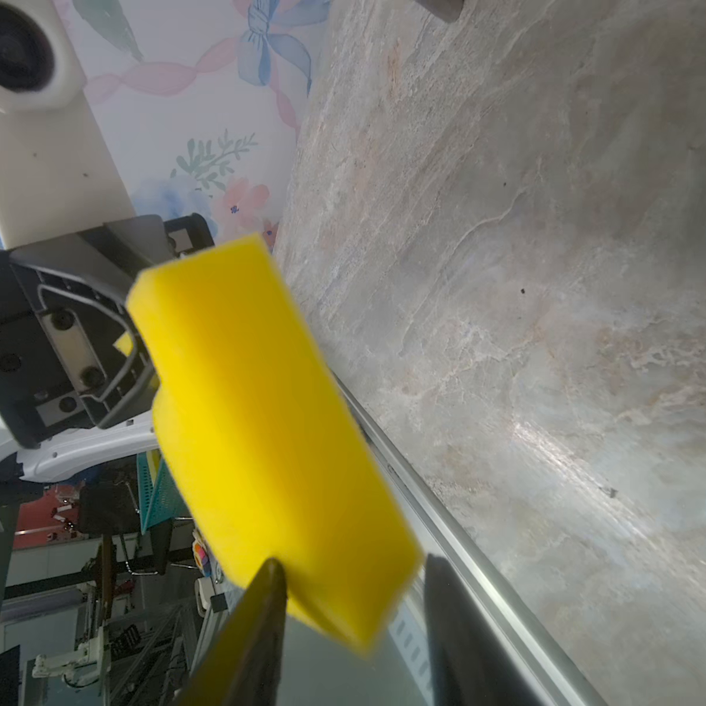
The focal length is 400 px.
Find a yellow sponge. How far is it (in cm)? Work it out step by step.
Location: (280, 483)
Edges: (170, 262), (366, 651)
Size in pixels = sqrt((366 - 170)^2 + (651 - 262)^2) = 436 px
Real size ≈ 8.6 cm
Distance from the camera = focal length * real size / size in pixels = 400 * 8.6 / 436 = 7.9 cm
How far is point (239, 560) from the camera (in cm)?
11.1
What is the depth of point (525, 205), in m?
0.28
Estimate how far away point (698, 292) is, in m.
0.20
